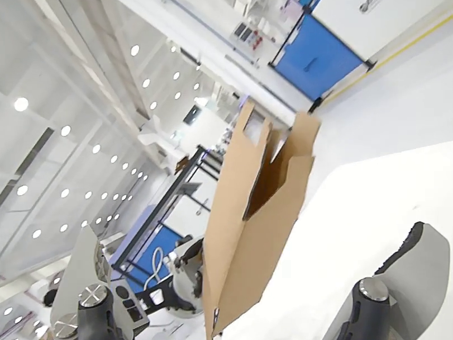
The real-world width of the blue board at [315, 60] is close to 0.80 metres.
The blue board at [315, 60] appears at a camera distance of 3.43 metres.
